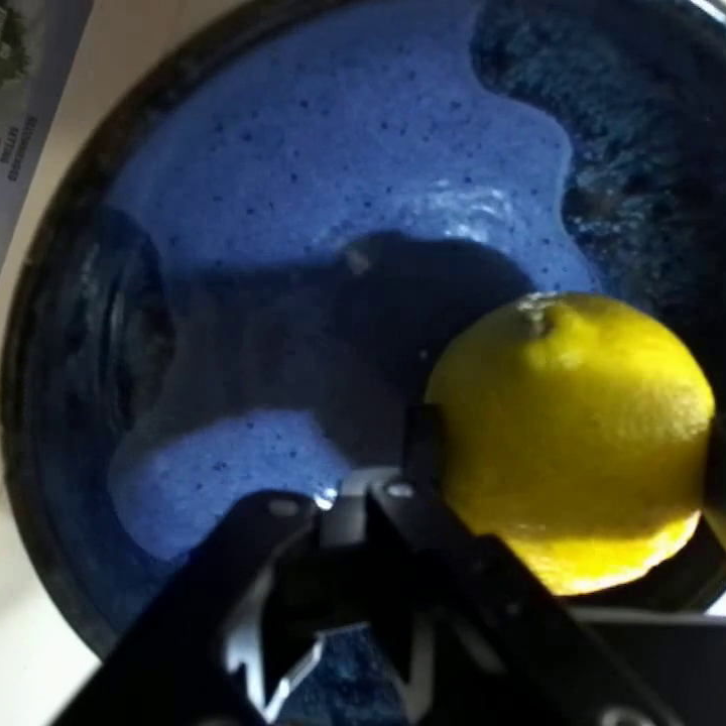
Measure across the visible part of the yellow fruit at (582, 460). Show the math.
Physical size ≈ 6.6 cm
Edges: (545, 293), (611, 587)
Size in the image = √((611 − 545)² + (587 − 293)²) = 301 px
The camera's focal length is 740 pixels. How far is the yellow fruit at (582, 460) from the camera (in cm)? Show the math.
Depth = focal length × physical size / size in the image = 740 × 6.6 / 301 = 16.2 cm
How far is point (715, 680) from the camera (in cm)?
8.6
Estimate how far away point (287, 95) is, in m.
0.152
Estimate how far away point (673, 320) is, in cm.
20.4
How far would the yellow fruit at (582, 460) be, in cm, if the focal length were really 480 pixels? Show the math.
Depth = focal length × physical size / size in the image = 480 × 6.6 / 301 = 10.5 cm
